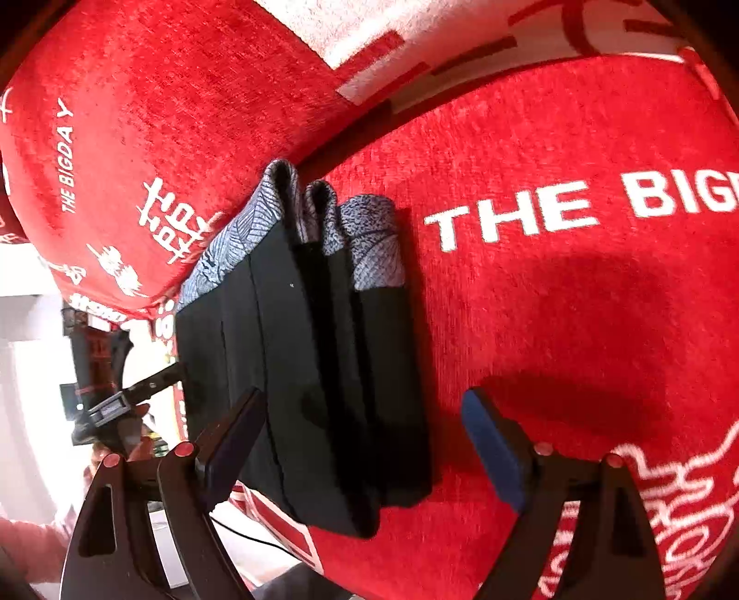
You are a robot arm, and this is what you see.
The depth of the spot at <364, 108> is 16.2 cm.
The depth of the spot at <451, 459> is 13.8 cm.
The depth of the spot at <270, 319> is 13.8 cm.
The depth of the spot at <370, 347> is 12.7 cm.
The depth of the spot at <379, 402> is 12.3 cm.
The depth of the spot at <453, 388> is 14.3 cm.
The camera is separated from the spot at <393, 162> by 18.3 cm.
